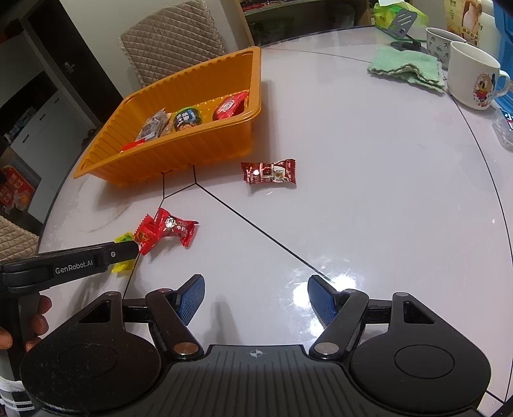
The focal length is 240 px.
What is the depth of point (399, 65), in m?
0.261
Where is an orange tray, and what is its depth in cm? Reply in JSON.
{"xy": [179, 154], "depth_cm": 26.0}
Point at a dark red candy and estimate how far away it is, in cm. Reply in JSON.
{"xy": [268, 171], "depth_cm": 22.7}
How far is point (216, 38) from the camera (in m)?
0.846
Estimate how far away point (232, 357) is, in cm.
5.4
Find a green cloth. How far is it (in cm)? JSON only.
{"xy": [405, 67], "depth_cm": 25.0}
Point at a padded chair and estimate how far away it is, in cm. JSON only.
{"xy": [173, 45], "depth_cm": 82.6}
